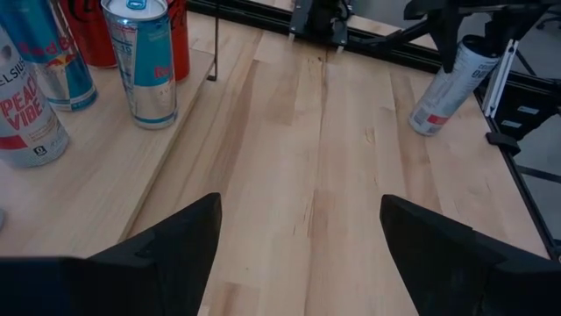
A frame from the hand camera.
What's the left-right, up-down, front-back correction to get the jaws on the red can @ (x=90, y=40) (m)? Count right and down and forward as positive.
=> [-0.244, -0.076, +0.271]
Which side of the fingers is the white can @ (x=33, y=136) on, and how far over (m)? Use signs: + is right.
=> -0.234
How far does the TCP still need to travel forward to reach the level of the white can @ (x=33, y=136) (m)?
=> 0.146
